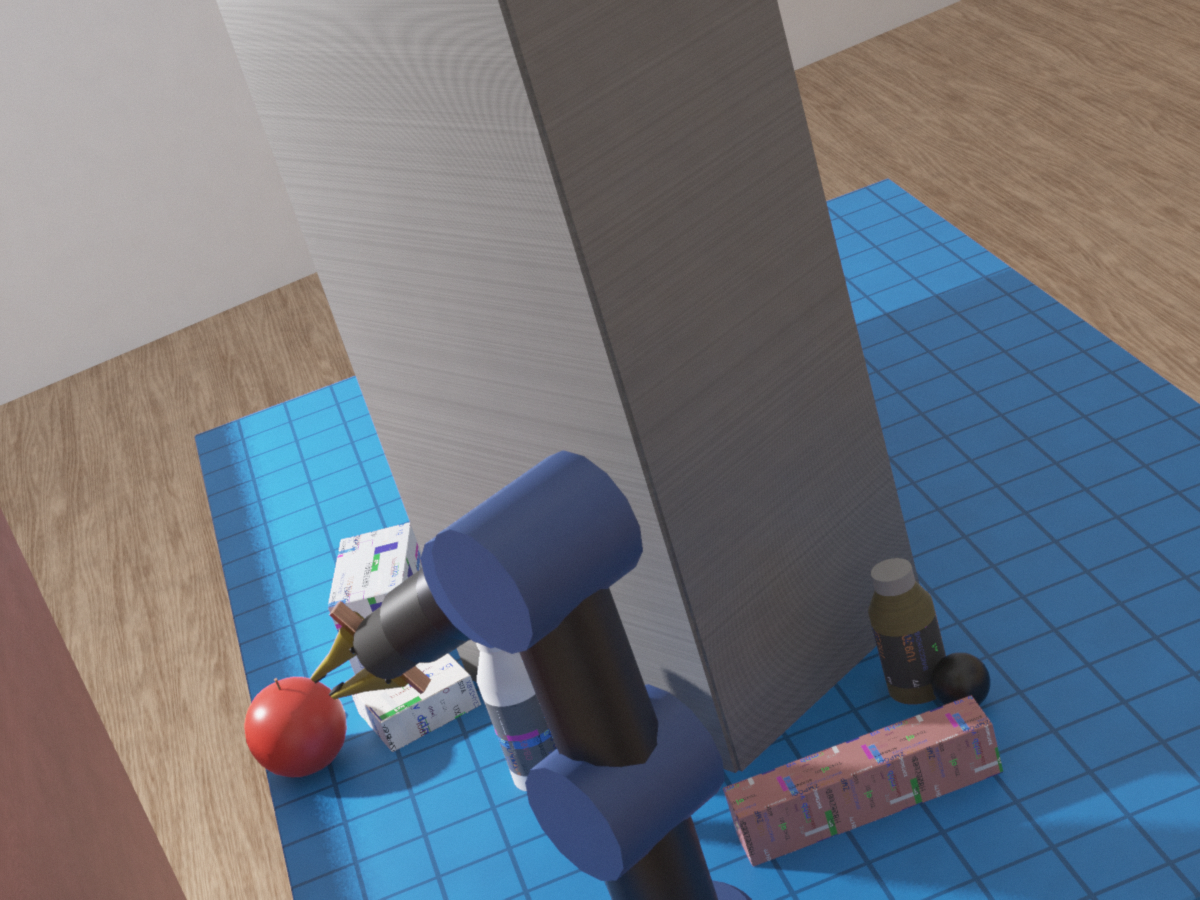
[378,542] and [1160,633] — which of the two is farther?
[378,542]

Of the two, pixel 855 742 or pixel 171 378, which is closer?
pixel 855 742

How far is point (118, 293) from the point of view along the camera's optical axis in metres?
4.879

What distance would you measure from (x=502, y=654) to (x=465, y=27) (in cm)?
47.7

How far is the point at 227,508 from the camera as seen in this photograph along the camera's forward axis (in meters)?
2.162

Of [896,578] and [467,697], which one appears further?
[467,697]

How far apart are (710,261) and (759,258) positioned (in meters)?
0.050

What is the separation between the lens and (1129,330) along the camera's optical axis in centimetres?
366.5

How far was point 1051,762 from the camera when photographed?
1.447 m

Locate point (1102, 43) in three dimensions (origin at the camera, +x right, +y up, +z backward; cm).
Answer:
(118.9, 96.2, -493.2)

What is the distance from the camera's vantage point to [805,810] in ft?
4.683

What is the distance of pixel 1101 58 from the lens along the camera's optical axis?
4849 millimetres

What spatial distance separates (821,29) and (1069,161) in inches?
46.08

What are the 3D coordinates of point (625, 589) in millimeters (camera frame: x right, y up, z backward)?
(18, -101, -1509)

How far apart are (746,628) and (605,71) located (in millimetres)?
426

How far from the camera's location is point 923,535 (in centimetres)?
174.7

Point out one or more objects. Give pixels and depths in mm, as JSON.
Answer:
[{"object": "box", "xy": [416, 711], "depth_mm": 1681}, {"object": "bottle", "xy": [904, 631], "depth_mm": 1517}]

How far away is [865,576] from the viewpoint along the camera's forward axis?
1.603 m
